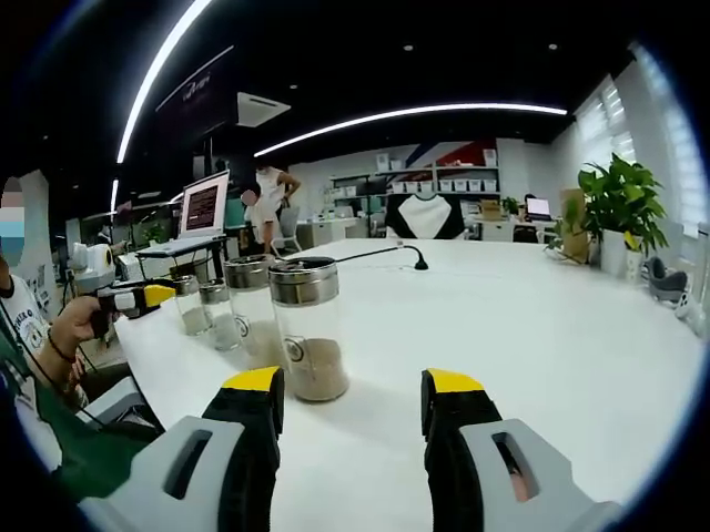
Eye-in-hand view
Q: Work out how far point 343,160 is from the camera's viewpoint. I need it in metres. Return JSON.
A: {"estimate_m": 5.354}
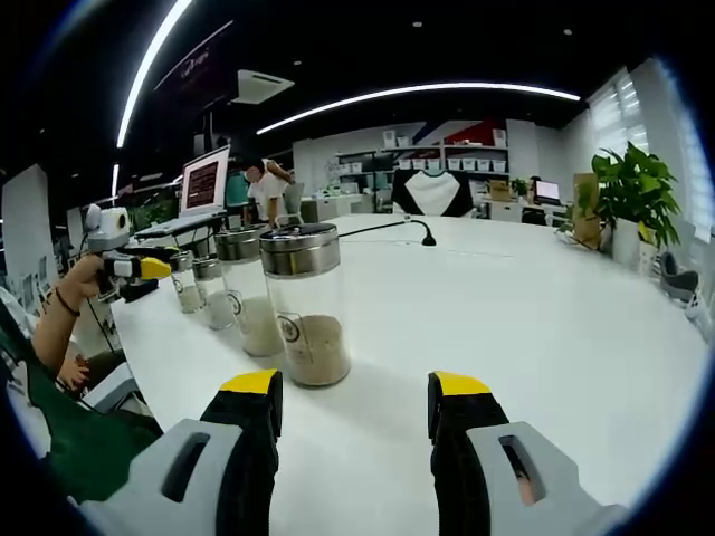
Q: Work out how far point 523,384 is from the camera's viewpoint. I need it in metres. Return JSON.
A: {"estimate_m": 0.140}
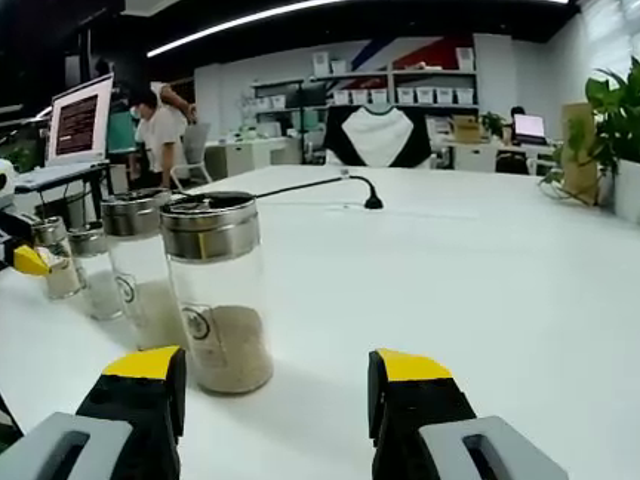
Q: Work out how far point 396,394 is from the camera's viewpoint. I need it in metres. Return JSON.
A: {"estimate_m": 0.082}
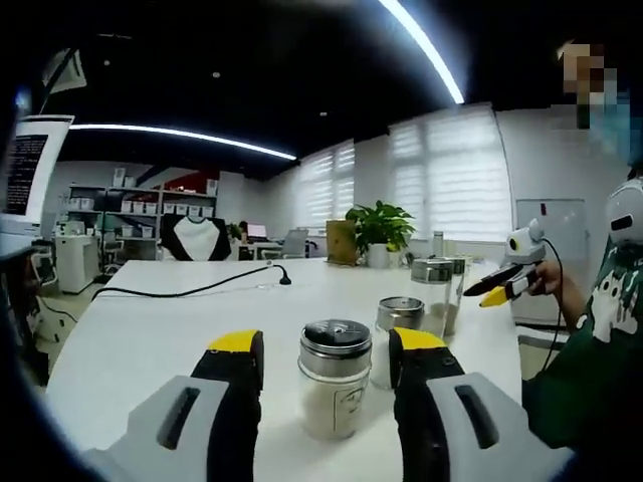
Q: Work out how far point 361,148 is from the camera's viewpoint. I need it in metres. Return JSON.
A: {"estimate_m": 3.206}
